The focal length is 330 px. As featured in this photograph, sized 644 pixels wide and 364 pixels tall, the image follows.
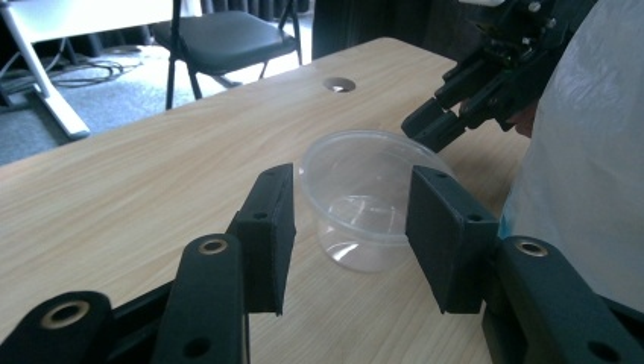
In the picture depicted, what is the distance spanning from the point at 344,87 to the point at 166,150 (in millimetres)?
265

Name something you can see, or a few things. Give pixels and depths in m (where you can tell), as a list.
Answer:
- wooden table (151, 175): 0.319 m
- clear plastic bowl (357, 194)
- white bag liner (585, 152): 0.128 m

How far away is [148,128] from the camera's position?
1.225ft

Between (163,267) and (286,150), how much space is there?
0.17 m

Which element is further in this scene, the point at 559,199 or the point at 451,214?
the point at 559,199

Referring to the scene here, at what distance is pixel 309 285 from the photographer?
0.813ft

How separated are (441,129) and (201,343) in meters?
0.26

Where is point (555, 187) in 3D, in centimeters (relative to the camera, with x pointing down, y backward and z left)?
(0.2, -14.9, -10.6)

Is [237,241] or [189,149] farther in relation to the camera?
[189,149]

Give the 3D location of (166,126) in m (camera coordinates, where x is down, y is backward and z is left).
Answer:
(-0.065, -0.378, 0.179)

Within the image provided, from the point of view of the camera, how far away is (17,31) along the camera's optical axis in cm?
128.4

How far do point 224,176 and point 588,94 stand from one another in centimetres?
28.4

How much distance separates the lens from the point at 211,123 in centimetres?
39.2

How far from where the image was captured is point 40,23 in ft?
4.36

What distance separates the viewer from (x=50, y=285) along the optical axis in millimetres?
230

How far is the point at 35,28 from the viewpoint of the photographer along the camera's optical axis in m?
1.33

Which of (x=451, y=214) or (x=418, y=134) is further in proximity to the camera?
(x=418, y=134)

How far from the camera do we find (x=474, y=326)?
0.770 ft
